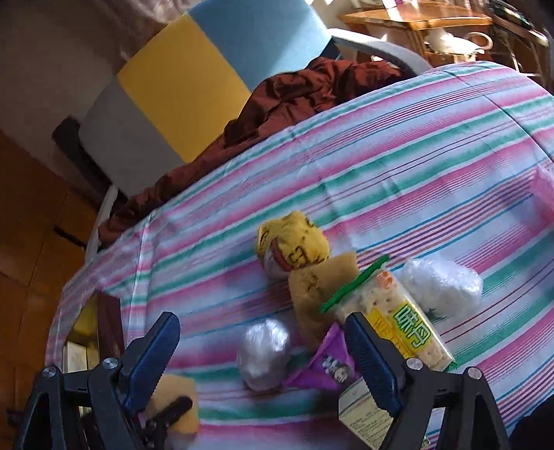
Estimate how far the cracker packet at column 395, row 320 lies from the point at column 264, row 247 in the physical scene. (Unit: millimeters) Leave out the unit. Answer: 140
At what distance from the camera does the cracker packet at column 395, row 320 appear, in millimeters? Leave out the unit. Answer: 136
farther from camera: the point at column 252, row 352 or the point at column 264, row 247? Answer: point at column 264, row 247
How far does the camera sit from the point at column 428, row 112, in millimeters? Leave out the unit. Answer: 266
The point at column 218, row 191 is it farther from camera than the point at column 320, row 154? Answer: yes
Answer this for the image: the point at column 240, row 177 closer to the camera than the point at column 167, row 303? Answer: no
